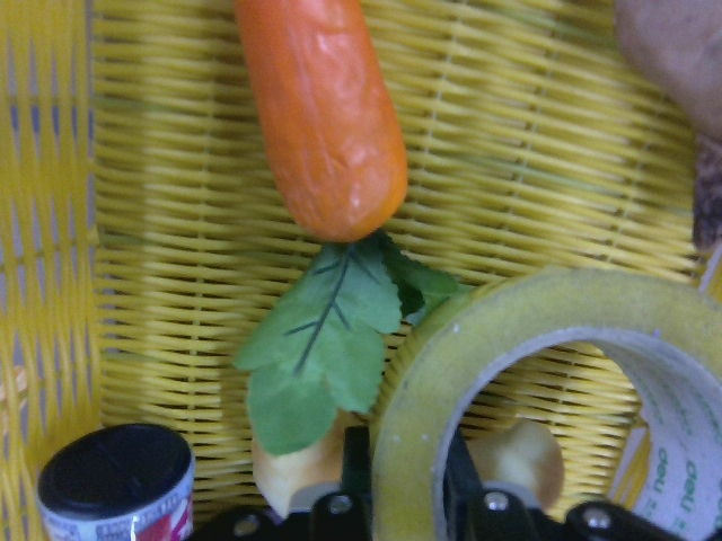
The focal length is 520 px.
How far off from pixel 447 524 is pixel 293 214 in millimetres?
91

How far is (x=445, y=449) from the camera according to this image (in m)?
0.13

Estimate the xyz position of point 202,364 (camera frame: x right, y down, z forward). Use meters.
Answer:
(-0.059, 0.035, 0.193)

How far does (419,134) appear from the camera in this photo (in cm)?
17.2

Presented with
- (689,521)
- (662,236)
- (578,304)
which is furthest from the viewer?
(662,236)

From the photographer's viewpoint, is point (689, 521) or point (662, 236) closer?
point (689, 521)

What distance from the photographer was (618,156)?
17.9cm

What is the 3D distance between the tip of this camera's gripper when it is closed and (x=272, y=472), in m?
0.05

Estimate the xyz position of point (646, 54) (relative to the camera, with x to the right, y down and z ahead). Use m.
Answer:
(0.081, -0.062, 0.149)

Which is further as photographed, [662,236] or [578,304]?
[662,236]

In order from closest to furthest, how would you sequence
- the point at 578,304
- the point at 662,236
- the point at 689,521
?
1. the point at 578,304
2. the point at 689,521
3. the point at 662,236

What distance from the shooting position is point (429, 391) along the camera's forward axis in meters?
0.13

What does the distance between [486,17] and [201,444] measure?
0.18 meters

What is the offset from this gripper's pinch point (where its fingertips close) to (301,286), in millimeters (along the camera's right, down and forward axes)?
(-31, -53, 5)

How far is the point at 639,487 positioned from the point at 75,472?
8.32 inches

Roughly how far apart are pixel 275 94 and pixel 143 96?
52 millimetres

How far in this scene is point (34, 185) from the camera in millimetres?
153

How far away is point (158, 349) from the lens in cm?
19.0

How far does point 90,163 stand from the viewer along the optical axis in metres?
0.17

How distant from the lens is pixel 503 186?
18.1 centimetres

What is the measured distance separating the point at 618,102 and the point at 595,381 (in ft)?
0.35

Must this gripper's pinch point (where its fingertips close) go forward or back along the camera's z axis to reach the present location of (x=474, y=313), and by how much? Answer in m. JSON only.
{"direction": "back", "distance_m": 0.032}

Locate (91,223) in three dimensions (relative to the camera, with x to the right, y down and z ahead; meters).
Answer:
(-0.090, -0.015, 0.173)

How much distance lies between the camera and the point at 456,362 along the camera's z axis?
0.420 ft

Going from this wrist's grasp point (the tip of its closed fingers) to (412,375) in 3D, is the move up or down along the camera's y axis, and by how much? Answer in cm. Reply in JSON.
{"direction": "up", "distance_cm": 3.2}

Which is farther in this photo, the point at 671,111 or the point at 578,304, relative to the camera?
the point at 671,111
